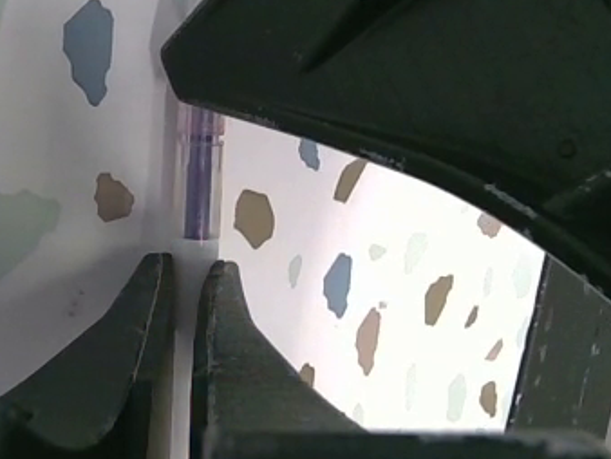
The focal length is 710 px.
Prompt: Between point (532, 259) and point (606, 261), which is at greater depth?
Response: point (532, 259)

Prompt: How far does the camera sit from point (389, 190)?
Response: approx. 21.4 cm

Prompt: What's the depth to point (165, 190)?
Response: approx. 15.0 cm

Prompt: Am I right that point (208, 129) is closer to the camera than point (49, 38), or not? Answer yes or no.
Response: no

